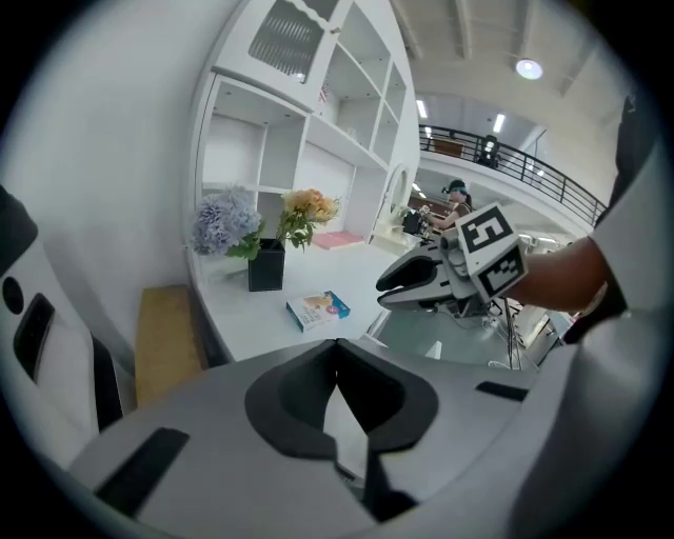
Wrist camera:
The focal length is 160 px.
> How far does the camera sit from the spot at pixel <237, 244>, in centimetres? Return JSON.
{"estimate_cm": 24.3}
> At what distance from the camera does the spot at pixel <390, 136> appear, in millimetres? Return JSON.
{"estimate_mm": 805}
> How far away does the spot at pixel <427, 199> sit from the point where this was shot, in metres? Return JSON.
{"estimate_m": 4.322}
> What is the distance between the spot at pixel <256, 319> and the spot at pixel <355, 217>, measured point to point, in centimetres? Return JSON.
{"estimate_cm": 96.9}
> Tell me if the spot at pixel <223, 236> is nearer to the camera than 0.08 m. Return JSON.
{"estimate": false}
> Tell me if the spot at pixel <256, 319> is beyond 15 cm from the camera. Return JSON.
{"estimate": true}
